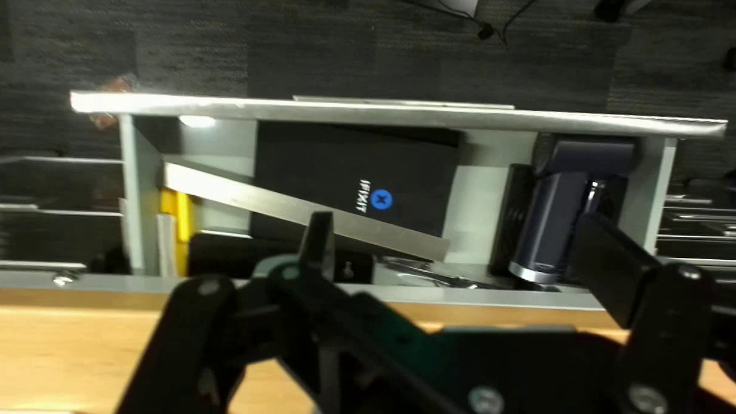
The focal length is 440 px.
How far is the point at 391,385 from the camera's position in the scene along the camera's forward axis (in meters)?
0.08

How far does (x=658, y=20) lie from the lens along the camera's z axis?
1.16m

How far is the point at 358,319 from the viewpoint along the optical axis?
0.292 ft

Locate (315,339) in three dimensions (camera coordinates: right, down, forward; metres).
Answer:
(-0.012, 0.030, 0.099)

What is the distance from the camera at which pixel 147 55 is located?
122.8cm

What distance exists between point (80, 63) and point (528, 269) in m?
1.32

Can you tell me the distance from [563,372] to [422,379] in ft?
0.10

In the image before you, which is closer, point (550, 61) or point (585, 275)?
point (585, 275)

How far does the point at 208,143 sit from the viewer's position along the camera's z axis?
484 millimetres

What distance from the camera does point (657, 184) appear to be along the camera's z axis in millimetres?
496

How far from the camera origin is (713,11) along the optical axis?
1.16 metres

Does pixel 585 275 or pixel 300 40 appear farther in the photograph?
pixel 300 40

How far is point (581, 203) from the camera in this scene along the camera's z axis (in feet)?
1.51

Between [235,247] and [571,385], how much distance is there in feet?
1.51

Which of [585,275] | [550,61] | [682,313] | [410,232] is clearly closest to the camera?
[682,313]

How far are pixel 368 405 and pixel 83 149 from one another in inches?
57.96

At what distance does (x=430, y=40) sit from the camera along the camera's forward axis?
46.94 inches

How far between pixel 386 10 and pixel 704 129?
92.7cm

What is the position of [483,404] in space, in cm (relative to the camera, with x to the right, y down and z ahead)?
(1.8, 3.0, 6.7)

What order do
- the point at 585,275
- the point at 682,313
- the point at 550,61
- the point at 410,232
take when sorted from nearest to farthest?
the point at 682,313 → the point at 585,275 → the point at 410,232 → the point at 550,61

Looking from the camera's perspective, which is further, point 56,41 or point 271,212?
point 56,41

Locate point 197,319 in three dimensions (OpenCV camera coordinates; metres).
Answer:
(-0.037, 0.024, 0.095)

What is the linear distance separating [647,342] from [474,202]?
43.3 centimetres
